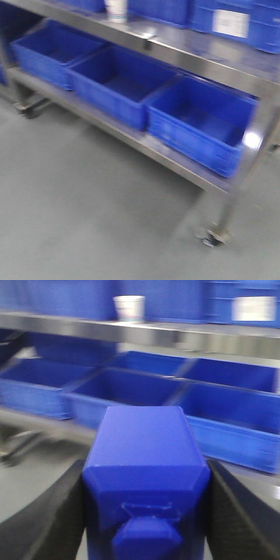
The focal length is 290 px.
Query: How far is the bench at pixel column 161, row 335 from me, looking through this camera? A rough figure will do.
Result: Approx. 89 cm.
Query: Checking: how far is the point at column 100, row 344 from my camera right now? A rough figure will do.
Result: Approx. 149 cm.
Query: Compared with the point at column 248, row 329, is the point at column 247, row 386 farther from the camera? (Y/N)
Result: Y.
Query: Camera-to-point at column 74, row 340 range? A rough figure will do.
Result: Approx. 149 cm.
